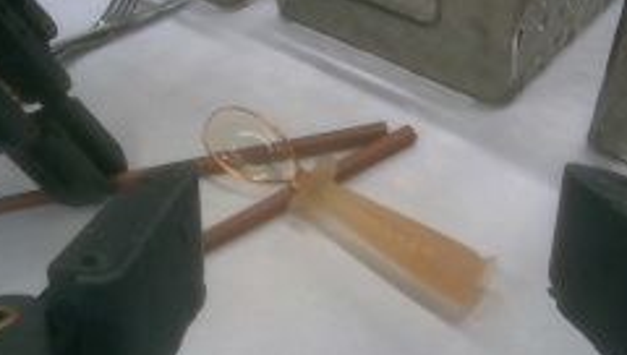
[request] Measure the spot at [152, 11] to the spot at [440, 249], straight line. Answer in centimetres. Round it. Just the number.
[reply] 24
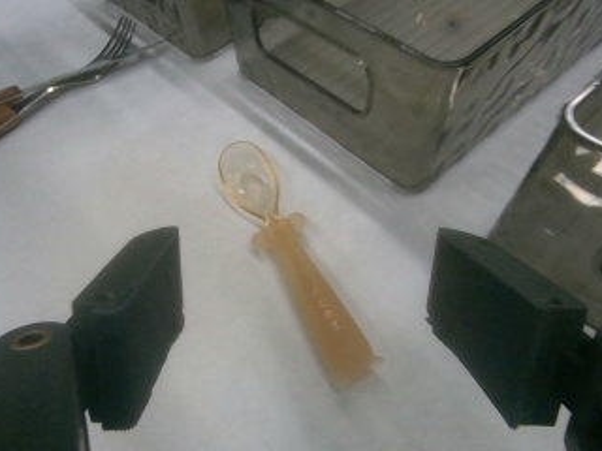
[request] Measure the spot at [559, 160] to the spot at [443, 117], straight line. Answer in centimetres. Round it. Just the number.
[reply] 5
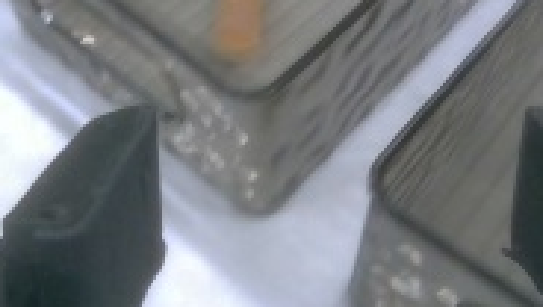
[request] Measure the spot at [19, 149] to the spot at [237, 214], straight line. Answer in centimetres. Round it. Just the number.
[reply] 9
